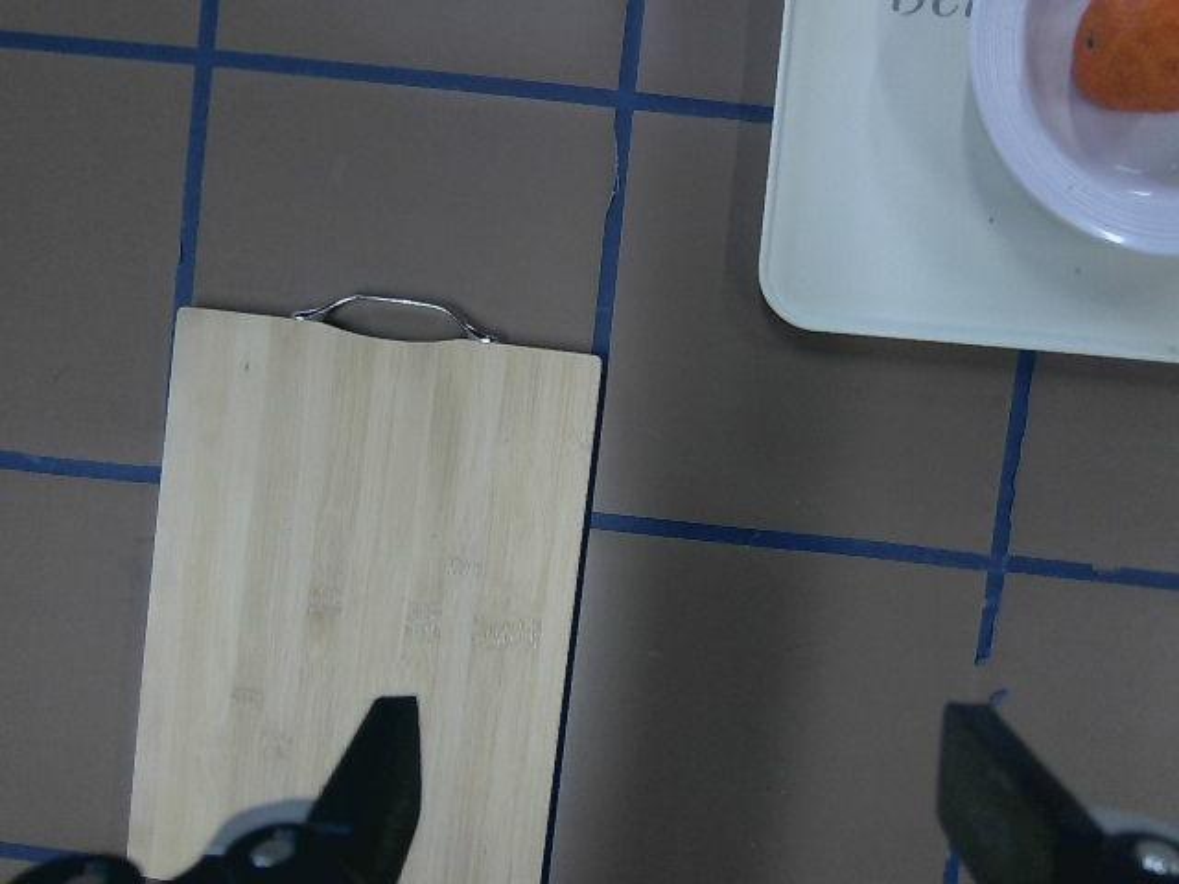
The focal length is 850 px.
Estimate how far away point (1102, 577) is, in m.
0.483
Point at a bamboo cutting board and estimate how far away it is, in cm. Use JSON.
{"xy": [371, 525], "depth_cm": 47.7}
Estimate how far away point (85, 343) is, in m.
0.489
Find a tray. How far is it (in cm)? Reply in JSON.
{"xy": [903, 231], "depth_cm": 47.7}
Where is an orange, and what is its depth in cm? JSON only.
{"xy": [1128, 37], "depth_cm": 43.2}
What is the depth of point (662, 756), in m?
0.493
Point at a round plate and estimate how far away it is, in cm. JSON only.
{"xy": [1102, 166], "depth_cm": 47.5}
